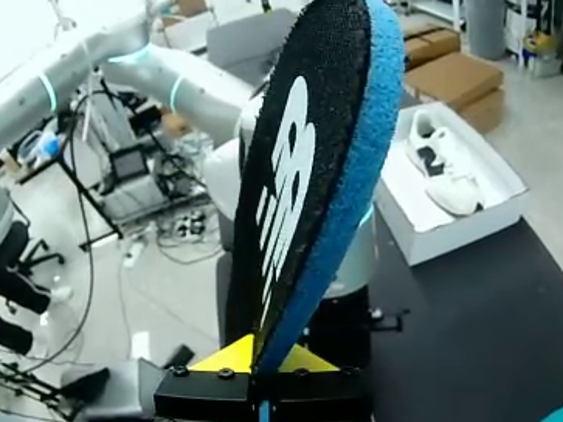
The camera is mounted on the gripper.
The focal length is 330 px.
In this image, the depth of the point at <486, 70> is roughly 1.78m.
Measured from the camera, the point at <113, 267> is 1.87m away.
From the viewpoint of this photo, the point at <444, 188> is 0.65m away.
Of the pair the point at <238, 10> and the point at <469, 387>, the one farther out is the point at <238, 10>.
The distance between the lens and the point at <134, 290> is 1.71m.
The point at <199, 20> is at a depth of 3.79m.
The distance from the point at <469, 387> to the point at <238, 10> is 4.62m.
